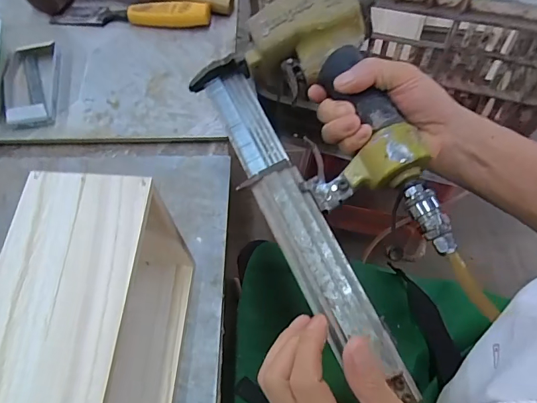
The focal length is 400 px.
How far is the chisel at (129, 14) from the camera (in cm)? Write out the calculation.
Edge pixels: (52, 17), (211, 16)
Real span ≈ 21.8 cm
Apparent span = sqrt((211 - 52)^2 + (17 - 16)^2) = 159 px
Distance = focal length * real span / apparent span = 400 * 21.8 / 159 = 54.8 cm
